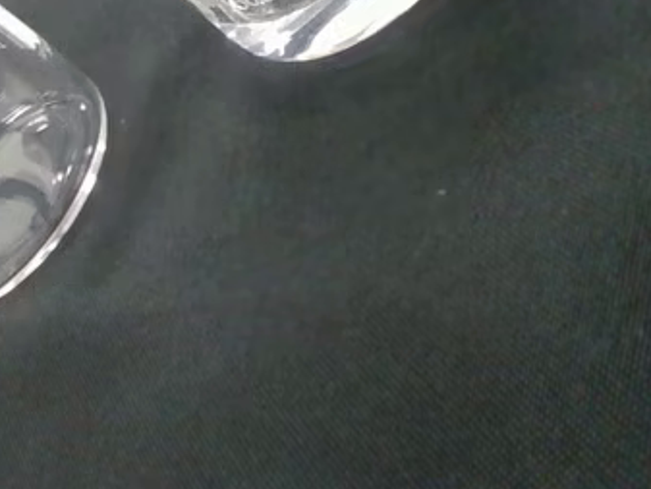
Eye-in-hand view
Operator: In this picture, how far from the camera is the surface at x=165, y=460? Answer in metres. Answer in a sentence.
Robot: The photo places the surface at x=165, y=460 at a depth of 0.181m.
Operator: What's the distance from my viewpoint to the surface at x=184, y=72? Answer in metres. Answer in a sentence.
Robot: The distance between the camera and the surface at x=184, y=72 comes out to 0.240m.
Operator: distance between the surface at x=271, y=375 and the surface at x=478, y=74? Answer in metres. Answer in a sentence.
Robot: The segment joining the surface at x=271, y=375 and the surface at x=478, y=74 has a length of 0.056m.
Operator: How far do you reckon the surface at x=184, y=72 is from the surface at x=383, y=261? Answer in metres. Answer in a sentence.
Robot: The segment joining the surface at x=184, y=72 and the surface at x=383, y=261 has a length of 0.084m.
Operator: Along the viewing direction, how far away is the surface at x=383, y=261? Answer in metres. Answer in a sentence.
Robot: The camera sees the surface at x=383, y=261 at a depth of 0.175m.
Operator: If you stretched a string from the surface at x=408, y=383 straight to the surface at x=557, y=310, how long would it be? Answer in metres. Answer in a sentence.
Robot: The segment joining the surface at x=408, y=383 and the surface at x=557, y=310 has a length of 0.022m.
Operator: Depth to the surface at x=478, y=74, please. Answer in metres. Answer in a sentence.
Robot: The z-distance from the camera to the surface at x=478, y=74 is 0.184m.
